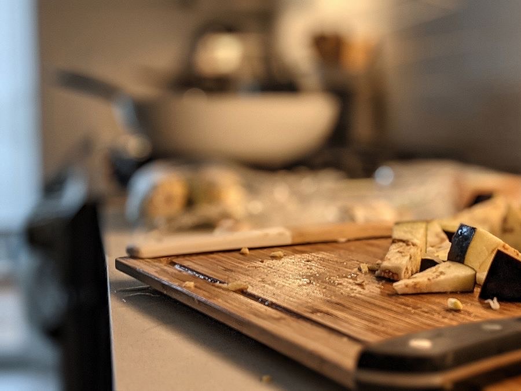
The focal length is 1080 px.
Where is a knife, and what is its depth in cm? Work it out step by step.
Position in the image: (255, 238)
Endpoints: (125, 249), (392, 226)
Span in the image = √((392 − 125)² + (249 − 226)²) = 268 px
Physical span ≈ 16.9 cm
Depth = focal length × physical span / span in the image = 1080 × 16.9 / 268 = 68.1 cm
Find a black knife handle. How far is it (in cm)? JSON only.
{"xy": [480, 350], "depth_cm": 44.3}
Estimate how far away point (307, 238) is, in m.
0.698
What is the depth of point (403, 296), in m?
0.548
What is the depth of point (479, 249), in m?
0.561
